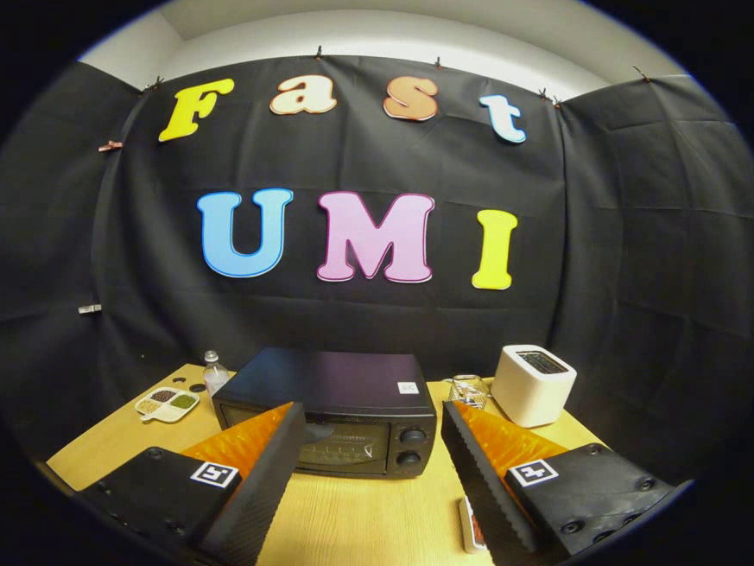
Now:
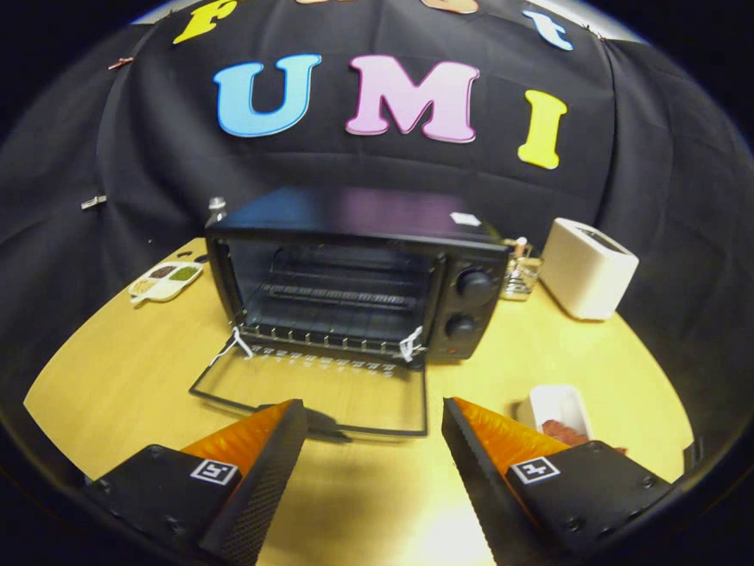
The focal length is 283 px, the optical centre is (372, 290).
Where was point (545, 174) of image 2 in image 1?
[499, 296]
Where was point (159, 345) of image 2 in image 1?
hidden
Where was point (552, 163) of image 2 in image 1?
[504, 284]
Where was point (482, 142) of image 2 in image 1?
[438, 278]
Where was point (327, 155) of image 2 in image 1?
[302, 300]
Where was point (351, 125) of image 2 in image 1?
[322, 272]
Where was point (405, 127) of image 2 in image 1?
[369, 272]
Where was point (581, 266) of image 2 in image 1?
[524, 389]
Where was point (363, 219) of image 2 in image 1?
[330, 392]
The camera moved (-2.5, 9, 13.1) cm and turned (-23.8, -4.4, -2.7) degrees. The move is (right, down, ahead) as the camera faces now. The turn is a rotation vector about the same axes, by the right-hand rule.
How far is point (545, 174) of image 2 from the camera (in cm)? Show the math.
Match in image 1: (499, 296)
Lens distortion: too large to triangulate
Depth ≈ 69.9 cm
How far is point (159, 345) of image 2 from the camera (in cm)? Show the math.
Match in image 1: hidden, so can't triangulate
Depth ≈ 35.5 cm
